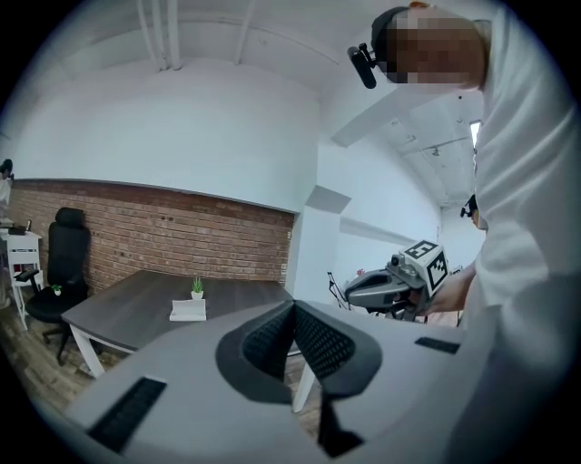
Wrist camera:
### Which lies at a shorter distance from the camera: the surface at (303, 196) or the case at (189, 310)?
The case at (189, 310) is in front.

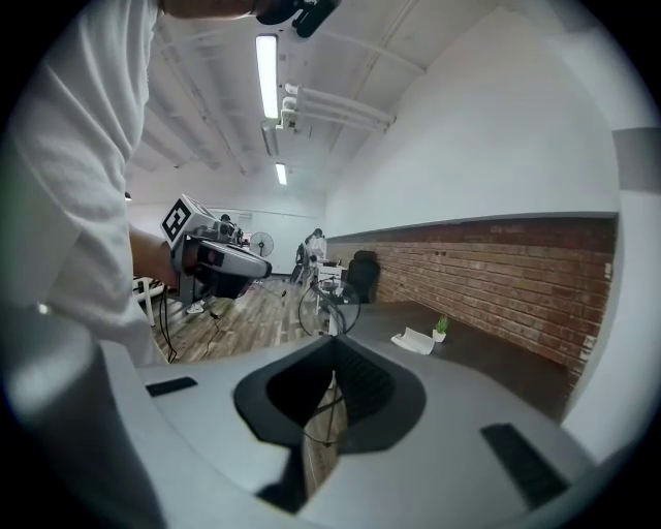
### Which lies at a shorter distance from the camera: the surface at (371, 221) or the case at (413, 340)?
The case at (413, 340) is in front.

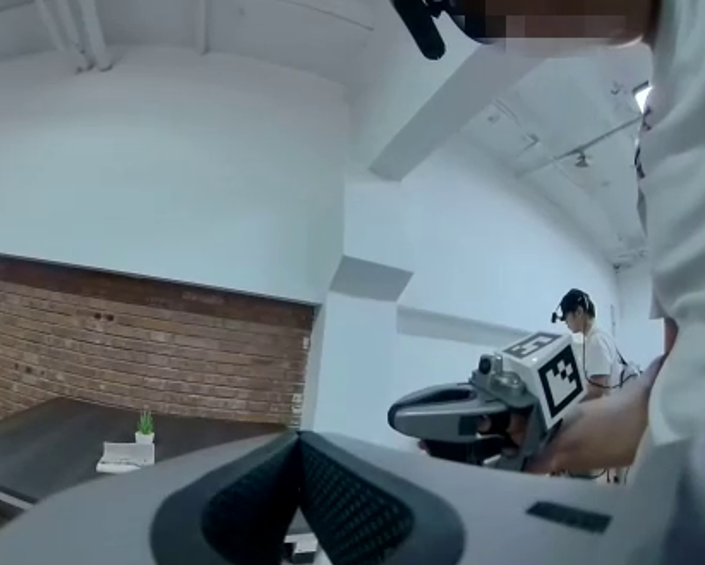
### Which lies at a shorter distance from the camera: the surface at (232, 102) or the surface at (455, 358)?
The surface at (232, 102) is in front.

